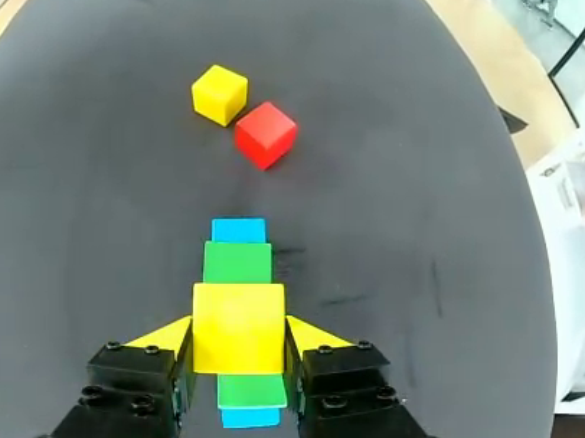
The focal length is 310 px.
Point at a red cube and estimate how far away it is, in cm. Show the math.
Location: (264, 133)
Edge pixels: (245, 154), (285, 114)
Size in the image = √((285 − 245)² + (154 − 114)²) = 57 px
True size ≈ 3.9 cm
Distance from the camera = focal length × true size / size in the image = 310 × 3.9 / 57 = 21.2 cm
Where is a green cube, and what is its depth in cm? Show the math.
Location: (232, 262)
Edge pixels: (203, 262), (271, 262)
Size in the image = 271 − 203 = 68 px
True size ≈ 3.0 cm
Distance from the camera = focal length × true size / size in the image = 310 × 3.0 / 68 = 13.7 cm
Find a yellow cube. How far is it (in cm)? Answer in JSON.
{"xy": [219, 91], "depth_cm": 20.7}
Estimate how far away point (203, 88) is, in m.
0.21
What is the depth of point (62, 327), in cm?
16.7
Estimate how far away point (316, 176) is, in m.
0.22
